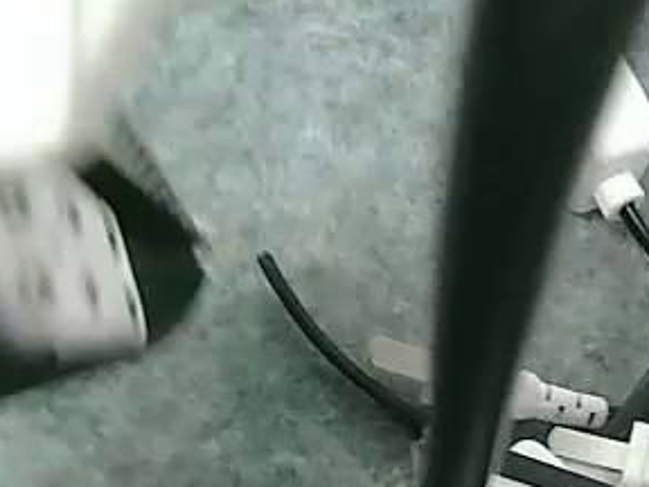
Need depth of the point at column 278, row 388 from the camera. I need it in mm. It's 234 millimetres away.
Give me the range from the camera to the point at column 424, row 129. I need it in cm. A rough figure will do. The camera is 27 centimetres from the point at column 424, row 129.
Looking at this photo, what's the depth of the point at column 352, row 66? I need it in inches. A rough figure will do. Around 11 inches.
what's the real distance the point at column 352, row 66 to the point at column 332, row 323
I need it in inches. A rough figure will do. It's about 3 inches.
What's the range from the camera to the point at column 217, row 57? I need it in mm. About 278 millimetres.
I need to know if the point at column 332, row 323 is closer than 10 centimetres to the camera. No.
